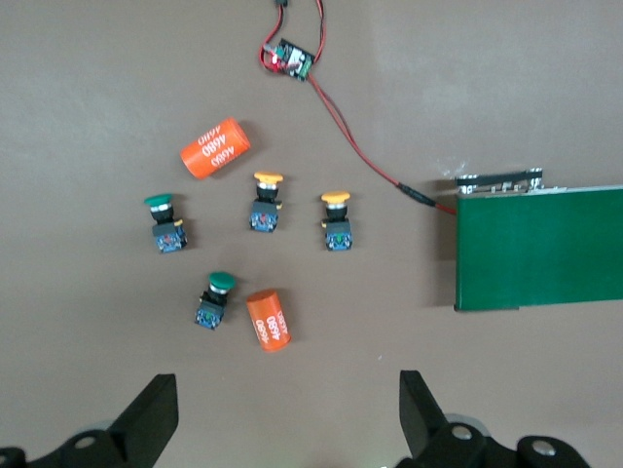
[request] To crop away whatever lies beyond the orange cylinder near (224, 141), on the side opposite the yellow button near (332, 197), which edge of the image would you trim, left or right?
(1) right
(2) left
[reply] 2
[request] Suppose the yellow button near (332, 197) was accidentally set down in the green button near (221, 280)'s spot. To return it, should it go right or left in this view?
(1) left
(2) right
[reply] 2
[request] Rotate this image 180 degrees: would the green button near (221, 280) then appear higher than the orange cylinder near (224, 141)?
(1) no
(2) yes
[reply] 2
